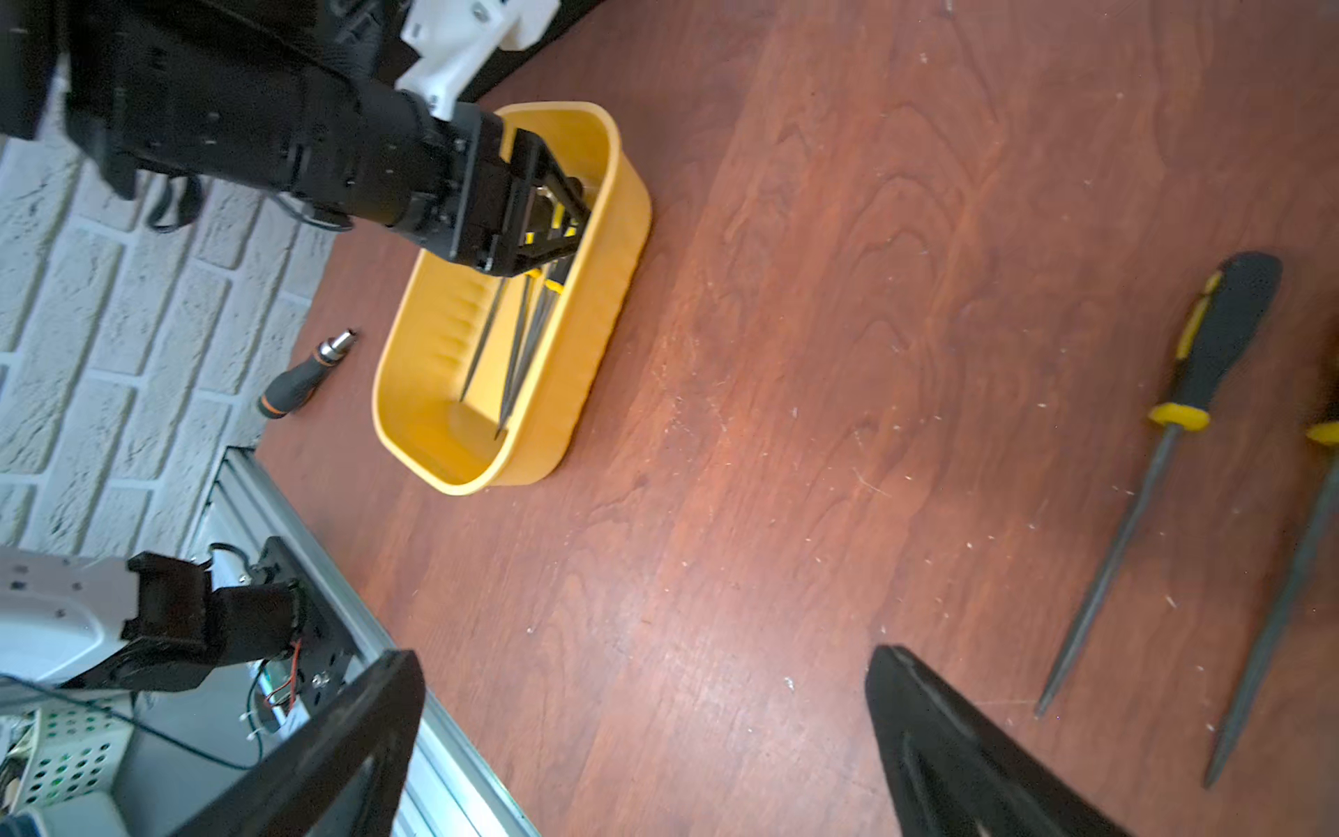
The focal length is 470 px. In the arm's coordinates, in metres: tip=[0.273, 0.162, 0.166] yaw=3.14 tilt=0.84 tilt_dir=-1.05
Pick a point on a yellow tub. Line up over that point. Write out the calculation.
Yellow tub: pixel (434, 431)
Going straight down, the gripper lands at: (810, 595)
Gap right in the picture ≈ -0.275 m
Gap up in the picture ≈ 0.101 m
Picture right, in the arm's axes = (cos(yaw), sin(yaw)) = (cos(3.14), sin(3.14)) = (-1.000, 0.002)
Picture up, in the arm's axes = (-sin(yaw), cos(yaw)) = (-0.002, -1.000)
Move = gap right × picture right + gap up × picture up = -0.275 × (-1.000, 0.002) + 0.101 × (-0.002, -1.000) = (0.275, -0.102) m
Target = tip + move = (0.273, 0.162) + (0.275, -0.102) = (0.548, 0.060) m
Distance to move = √(0.275² + (-0.102)²) = 0.293 m
Lined up before moving (within 0.02 m)? 0.293 ≥ 0.02, so no
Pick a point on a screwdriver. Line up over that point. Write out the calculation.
Screwdriver: pixel (1197, 358)
Going straight down, the gripper lands at: (810, 595)
Gap right in the picture ≈ 0.143 m
Gap up in the picture ≈ 0.084 m
Picture right, in the arm's axes = (cos(yaw), sin(yaw)) = (cos(3.14), sin(3.14)) = (-1.000, 0.002)
Picture up, in the arm's axes = (-sin(yaw), cos(yaw)) = (-0.002, -1.000)
Move = gap right × picture right + gap up × picture up = 0.143 × (-1.000, 0.002) + 0.084 × (-0.002, -1.000) = (-0.143, -0.084) m
Target = tip + move = (0.273, 0.162) + (-0.143, -0.084) = (0.130, 0.078) m
Distance to move = √((-0.143)² + (-0.084)²) = 0.166 m
Lined up before moving (within 0.02 m)? 0.166 ≥ 0.02, so no
